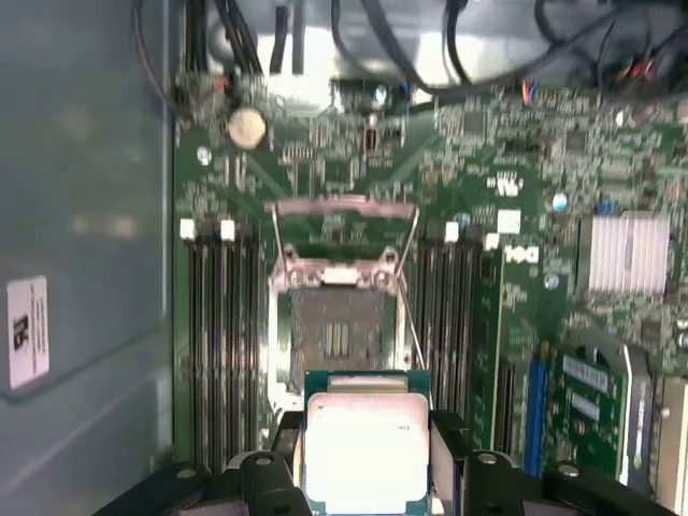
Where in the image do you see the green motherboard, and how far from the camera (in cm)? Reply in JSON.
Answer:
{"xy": [484, 161], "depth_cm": 23.9}

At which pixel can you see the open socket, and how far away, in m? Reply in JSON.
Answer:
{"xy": [339, 339], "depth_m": 0.238}

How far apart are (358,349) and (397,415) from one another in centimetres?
9.1

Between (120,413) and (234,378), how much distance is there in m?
0.065

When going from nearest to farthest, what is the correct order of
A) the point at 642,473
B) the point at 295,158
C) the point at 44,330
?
1. the point at 44,330
2. the point at 642,473
3. the point at 295,158

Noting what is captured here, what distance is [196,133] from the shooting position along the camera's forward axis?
23.2 centimetres

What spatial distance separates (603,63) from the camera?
0.239 metres

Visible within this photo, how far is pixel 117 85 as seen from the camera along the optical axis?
0.574 feet

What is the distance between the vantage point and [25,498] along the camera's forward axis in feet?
0.419

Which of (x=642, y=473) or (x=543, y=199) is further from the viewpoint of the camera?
(x=543, y=199)

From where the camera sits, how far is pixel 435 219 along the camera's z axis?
9.45 inches

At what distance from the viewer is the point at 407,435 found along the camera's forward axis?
0.148 meters

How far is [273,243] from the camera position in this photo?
0.238 metres

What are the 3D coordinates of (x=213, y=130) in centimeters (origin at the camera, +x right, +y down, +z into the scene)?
(-7.1, -7.3, 23.2)

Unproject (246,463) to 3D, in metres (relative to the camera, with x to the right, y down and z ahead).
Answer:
(-0.024, 0.051, 0.107)

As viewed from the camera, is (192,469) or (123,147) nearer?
(192,469)

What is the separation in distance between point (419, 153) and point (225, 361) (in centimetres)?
16.0

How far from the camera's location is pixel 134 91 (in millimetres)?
191
